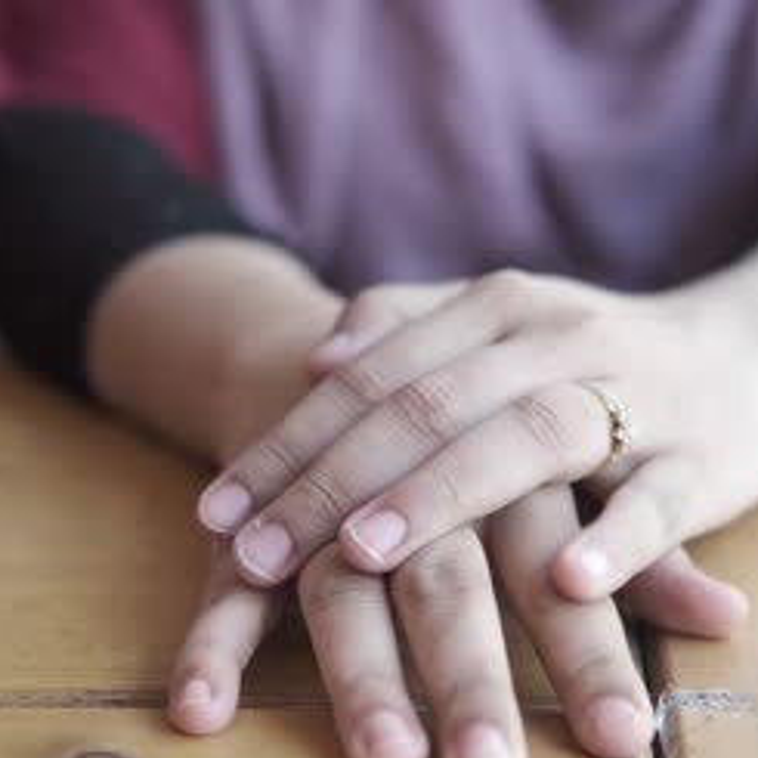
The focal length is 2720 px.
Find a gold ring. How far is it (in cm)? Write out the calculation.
Position in the image: (614, 425)
Edges: (598, 385), (617, 459)
Apparent size = √((617 - 598)² + (459 - 385)²) = 76 px
True size ≈ 1.9 cm
Depth = focal length × true size / apparent size = 2720 × 1.9 / 76 = 68.0 cm
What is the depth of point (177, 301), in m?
0.817
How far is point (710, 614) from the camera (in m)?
0.640
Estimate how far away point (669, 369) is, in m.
0.700
